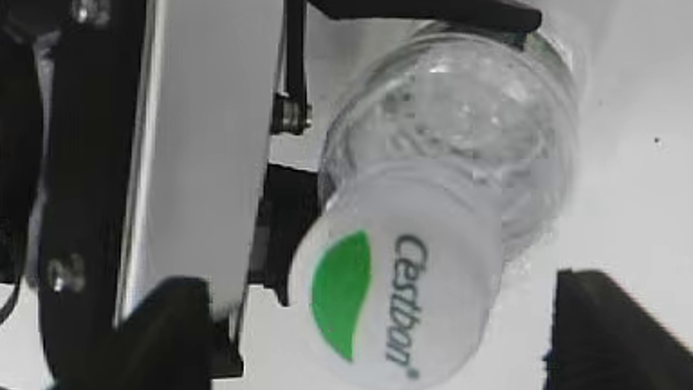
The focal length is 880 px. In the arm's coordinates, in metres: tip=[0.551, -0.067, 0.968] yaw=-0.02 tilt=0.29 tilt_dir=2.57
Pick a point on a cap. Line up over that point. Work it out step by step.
Cap: pixel (390, 297)
Spot straight below the gripper: (402, 299)
Offset right in the picture ~ -0.002 m
Offset up in the picture ~ 0.000 m
Picture right, in the arm's axes = (cos(yaw), sin(yaw)) = (cos(-0.02), sin(-0.02)) = (1.000, -0.020)
Picture up, in the arm's axes = (-sin(yaw), cos(yaw)) = (0.020, 1.000)
Move = offset right * picture right + offset up * picture up = -0.002 * (1.000, -0.020) + 0.000 * (0.020, 1.000) = (-0.002, 0.000) m
Target = tip + move = (0.551, -0.067) + (-0.002, 0.000) = (0.549, -0.067) m
Distance to move = sqrt((-0.002)**2 + 0.000**2) = 0.002 m
Already lined up (within 0.02 m)? 0.002 < 0.02, so yes
